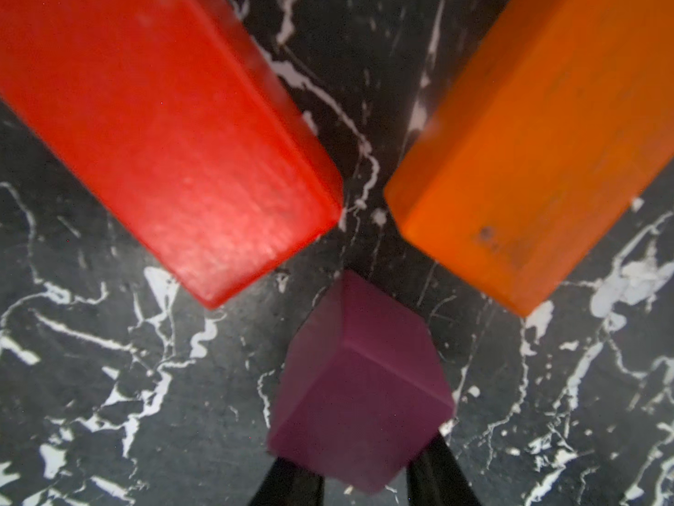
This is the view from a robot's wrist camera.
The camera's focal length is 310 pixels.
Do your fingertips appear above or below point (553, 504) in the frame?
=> above
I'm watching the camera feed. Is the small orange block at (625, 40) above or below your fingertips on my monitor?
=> above
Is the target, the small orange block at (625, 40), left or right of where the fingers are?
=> right
